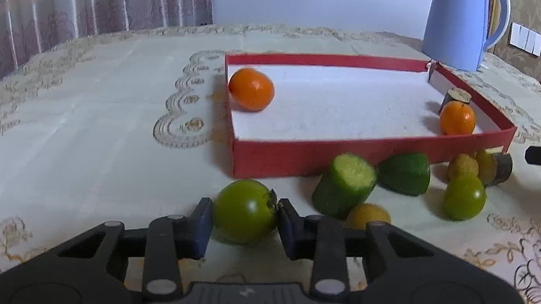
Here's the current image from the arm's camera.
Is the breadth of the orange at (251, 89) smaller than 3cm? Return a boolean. false
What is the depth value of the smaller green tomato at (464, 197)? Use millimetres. 153mm
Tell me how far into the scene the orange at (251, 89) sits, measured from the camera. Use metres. 0.261m
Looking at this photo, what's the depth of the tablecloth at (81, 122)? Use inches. 10.6in
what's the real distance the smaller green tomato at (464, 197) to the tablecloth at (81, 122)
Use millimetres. 350mm
